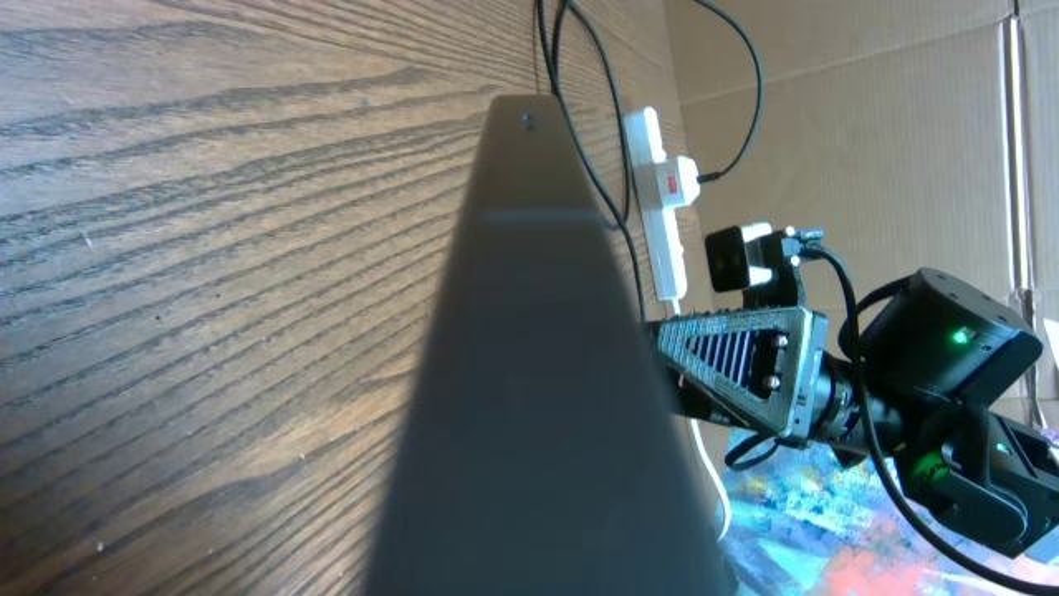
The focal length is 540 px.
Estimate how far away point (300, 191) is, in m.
0.178
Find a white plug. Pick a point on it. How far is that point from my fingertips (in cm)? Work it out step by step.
Where the fingertips would meet: pixel (525, 489), depth ~ 9.5 cm
White plug: pixel (667, 174), depth ~ 54.2 cm
Forward = object depth - fingertip depth = 54.2 - 9.5 = 44.7 cm
Right of the fingertips ~ 13.9 cm
Down from the fingertips ~ -15.9 cm
Total distance = sqrt(forward**2 + right**2 + down**2) = sqrt(44.7**2 + 13.9**2 + (-15.9)**2) = 49.4 cm
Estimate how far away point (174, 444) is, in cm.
13.4
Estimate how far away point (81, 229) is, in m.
0.122
